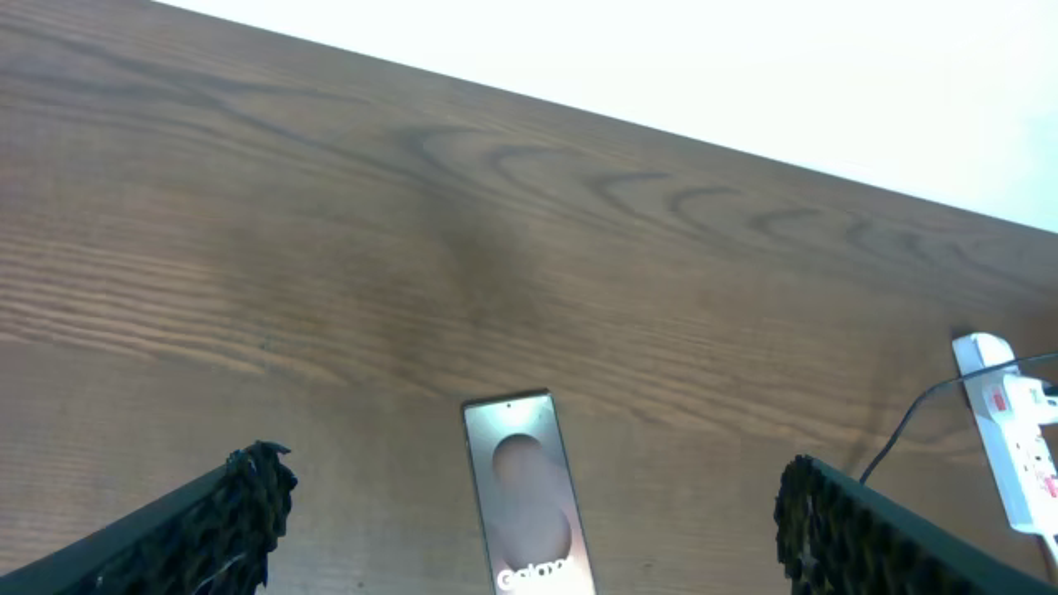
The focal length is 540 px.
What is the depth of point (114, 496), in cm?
35.1
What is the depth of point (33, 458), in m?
0.349
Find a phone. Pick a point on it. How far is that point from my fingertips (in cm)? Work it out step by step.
Where the fingertips would meet: pixel (527, 487), depth ≈ 9.5 cm
Phone: pixel (519, 468), depth ≈ 42.8 cm
Ahead = object depth - fingertip depth = 42.8 - 9.5 = 33.3 cm
Right of the fingertips ≈ -1.0 cm
Down from the fingertips ≈ 10.2 cm
Straight-line distance = √(ahead² + right² + down²) = √(33.3² + (-1.0)² + 10.2²) = 34.8 cm
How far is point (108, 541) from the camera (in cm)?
6.5
